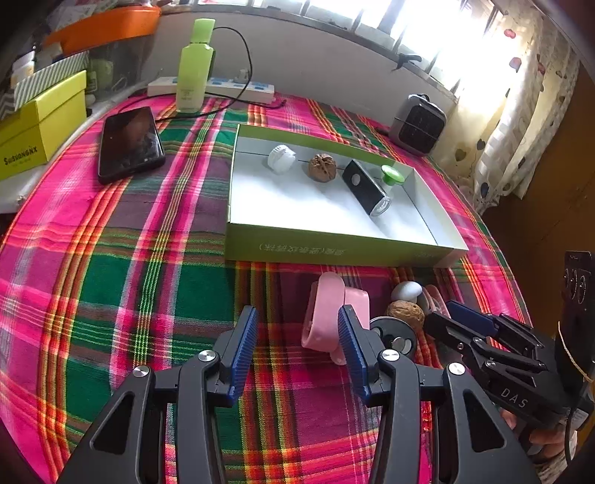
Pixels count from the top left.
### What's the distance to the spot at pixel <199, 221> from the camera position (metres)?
Approximately 0.162 metres.

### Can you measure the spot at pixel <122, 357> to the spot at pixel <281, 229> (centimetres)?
Straight line: 12.3 centimetres.

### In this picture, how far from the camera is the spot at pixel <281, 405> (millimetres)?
107 millimetres, roughly.

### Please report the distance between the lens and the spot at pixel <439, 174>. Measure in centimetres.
44.6 centimetres from the camera.

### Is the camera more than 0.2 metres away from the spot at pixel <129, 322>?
No

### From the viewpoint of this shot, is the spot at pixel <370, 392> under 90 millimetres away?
Yes

